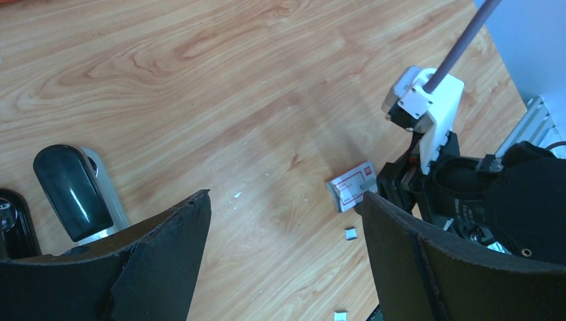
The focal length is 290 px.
- the stapler located at 73,190 left/right of gripper: left
- the stapler located at 73,190 approach-axis distance ahead of gripper (cm): 2
